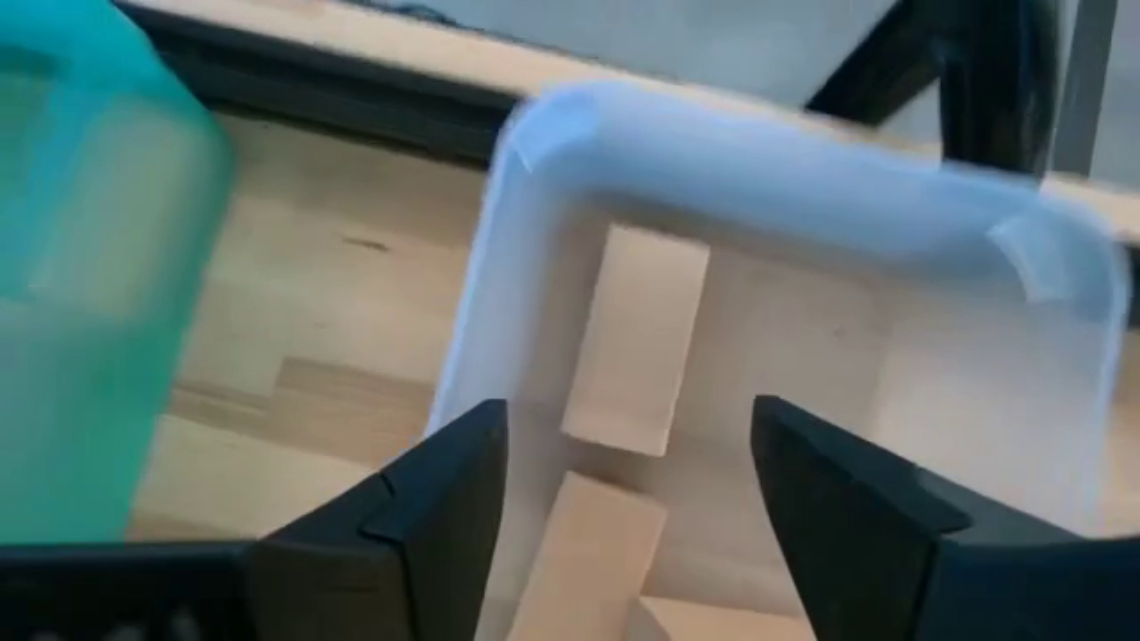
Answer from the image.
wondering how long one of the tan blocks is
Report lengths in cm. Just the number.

6.2

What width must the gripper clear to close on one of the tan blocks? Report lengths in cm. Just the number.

2.9

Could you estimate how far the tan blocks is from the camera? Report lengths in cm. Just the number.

16.4

